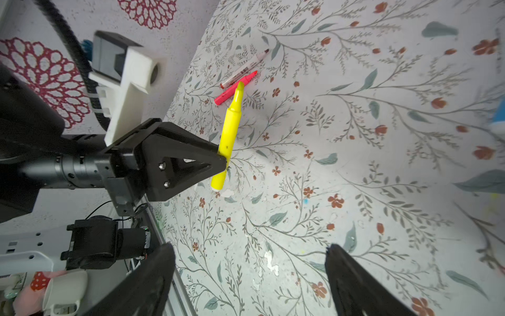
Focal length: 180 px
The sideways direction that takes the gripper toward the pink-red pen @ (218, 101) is left.
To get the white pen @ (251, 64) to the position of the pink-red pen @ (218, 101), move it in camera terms 76 mm to the left, 62 mm down and 38 mm forward.
